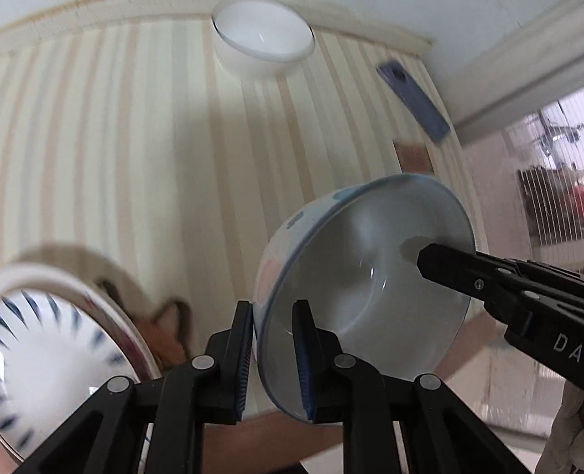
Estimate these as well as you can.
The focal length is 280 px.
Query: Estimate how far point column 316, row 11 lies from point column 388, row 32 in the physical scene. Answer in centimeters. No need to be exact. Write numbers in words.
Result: Fourteen centimetres
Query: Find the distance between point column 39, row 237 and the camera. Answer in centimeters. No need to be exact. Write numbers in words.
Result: Eighteen centimetres
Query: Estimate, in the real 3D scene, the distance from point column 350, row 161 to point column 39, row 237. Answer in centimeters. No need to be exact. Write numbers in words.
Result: Thirty-four centimetres
